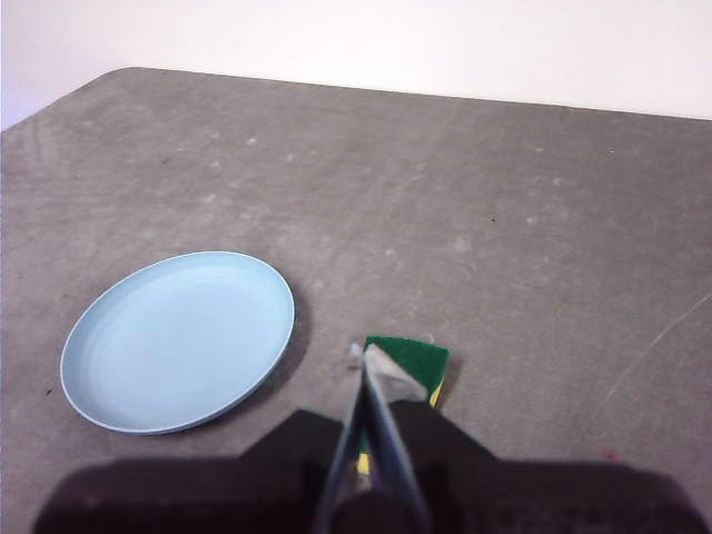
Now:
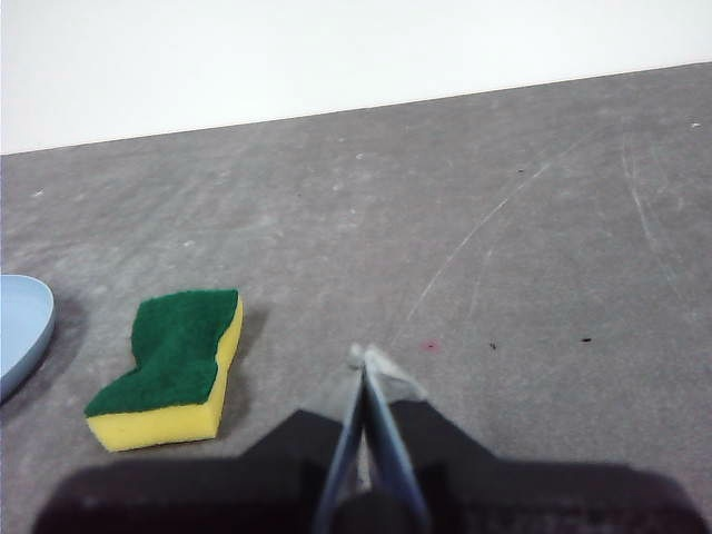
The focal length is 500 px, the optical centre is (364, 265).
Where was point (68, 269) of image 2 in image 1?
[289, 249]
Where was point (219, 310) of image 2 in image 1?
[432, 368]
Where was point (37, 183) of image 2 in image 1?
[248, 125]
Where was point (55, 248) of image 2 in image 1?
[275, 220]
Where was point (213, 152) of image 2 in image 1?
[408, 131]
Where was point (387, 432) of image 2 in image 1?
on the gripper
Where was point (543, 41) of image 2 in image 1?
out of view
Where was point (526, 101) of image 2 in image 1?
out of view
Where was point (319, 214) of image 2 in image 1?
[513, 253]
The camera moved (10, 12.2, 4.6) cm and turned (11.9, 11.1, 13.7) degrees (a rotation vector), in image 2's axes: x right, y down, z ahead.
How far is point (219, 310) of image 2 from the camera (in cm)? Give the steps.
Match in image 1: (432, 368)
Lens distortion: small
With the camera's turn undone = (432, 368) rotated by (-11.9, -11.1, -13.7) degrees = (373, 471)
Parallax in y = 471 - 310 = 161 px
Pixels from centre = 471 - 265 = 206 px
Depth = (focal length * move down - pixels from centre * move ahead) / parallax = (500 * 12.2 - 206 * 4.6) / 161 = (6100 - 947.6) / 161 = 5152.4 / 161 = 32.0 cm
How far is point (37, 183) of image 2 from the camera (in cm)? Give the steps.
Match in image 1: (248, 125)
Lens distortion: small
With the camera's turn undone = (248, 125) rotated by (-11.9, -11.1, -13.7) degrees = (126, 270)
Parallax in x = 126 - 37 = 89 px
Pixels from centre = 126 - 364 = -238 px
Depth = (focal length * move right - pixels from centre * move ahead) / parallax = (500 * 10 - (-238) * 4.6) / 89 = (5000 - (-1094.8)) / 89 = 6094.8 / 89 = 68.5 cm
